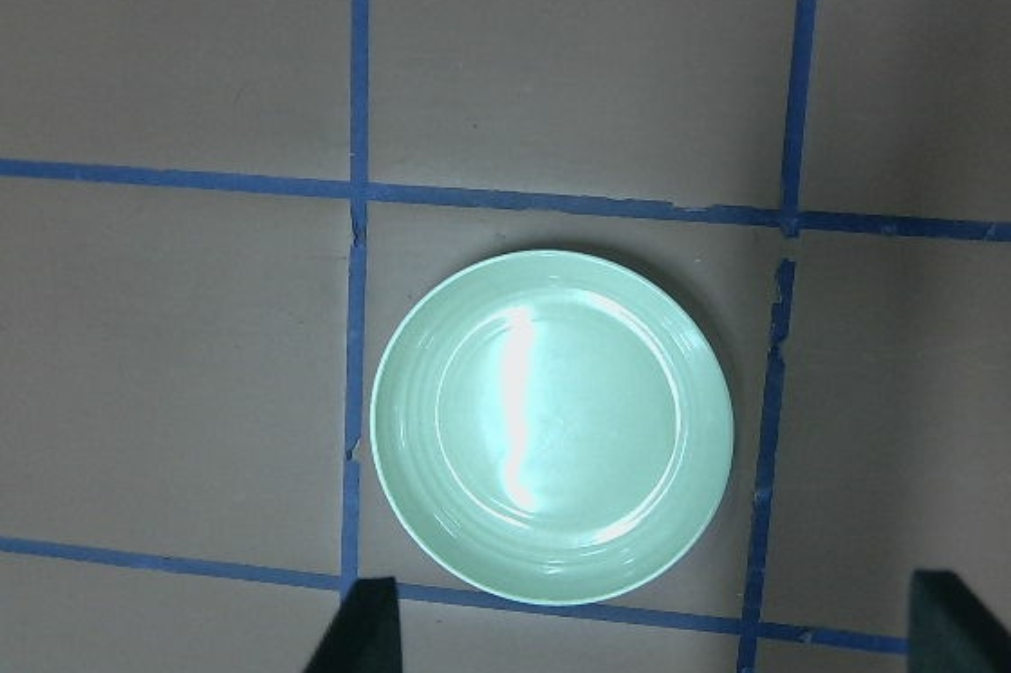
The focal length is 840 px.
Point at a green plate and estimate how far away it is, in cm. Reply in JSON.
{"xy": [551, 426], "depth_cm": 48.1}
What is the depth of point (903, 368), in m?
0.462
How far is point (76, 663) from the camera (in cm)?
54.0
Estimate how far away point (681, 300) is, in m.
0.468
